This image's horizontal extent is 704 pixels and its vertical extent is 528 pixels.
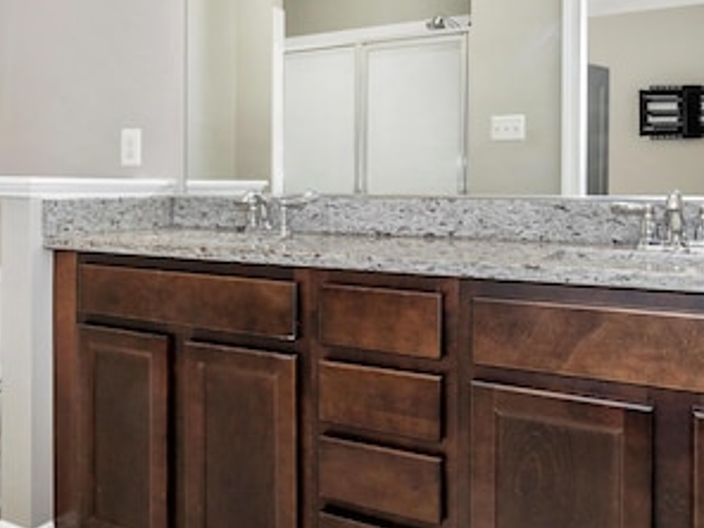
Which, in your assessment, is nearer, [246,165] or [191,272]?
[191,272]

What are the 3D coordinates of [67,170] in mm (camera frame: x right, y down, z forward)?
(-1009, -333, 2425)

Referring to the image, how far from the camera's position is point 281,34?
6.97 ft

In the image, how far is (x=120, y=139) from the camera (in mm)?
2330

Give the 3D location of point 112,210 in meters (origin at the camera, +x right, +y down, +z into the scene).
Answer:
(-0.68, -0.15, 1.97)

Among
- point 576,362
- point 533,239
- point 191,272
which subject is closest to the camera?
point 576,362

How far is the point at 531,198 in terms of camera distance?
1.88 m

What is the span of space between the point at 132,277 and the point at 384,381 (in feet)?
2.09

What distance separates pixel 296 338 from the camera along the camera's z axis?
1496mm

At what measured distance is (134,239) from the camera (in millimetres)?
1702

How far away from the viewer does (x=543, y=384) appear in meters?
1.32

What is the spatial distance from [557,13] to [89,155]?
151cm

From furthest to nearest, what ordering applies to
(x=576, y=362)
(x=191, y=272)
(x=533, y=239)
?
(x=533, y=239) → (x=191, y=272) → (x=576, y=362)

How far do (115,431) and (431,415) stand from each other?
0.79m

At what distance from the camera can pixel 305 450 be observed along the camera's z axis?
151 cm

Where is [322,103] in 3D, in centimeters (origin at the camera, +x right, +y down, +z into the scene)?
(-10, -47, 210)

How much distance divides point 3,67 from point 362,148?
1459 mm

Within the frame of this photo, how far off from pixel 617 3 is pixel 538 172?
1.38ft

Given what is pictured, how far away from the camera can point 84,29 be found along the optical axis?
7.69 feet

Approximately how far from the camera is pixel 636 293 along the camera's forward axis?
1.25 metres

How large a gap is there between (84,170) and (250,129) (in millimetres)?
662

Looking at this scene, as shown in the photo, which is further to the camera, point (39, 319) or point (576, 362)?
point (39, 319)

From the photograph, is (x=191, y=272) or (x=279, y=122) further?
(x=279, y=122)
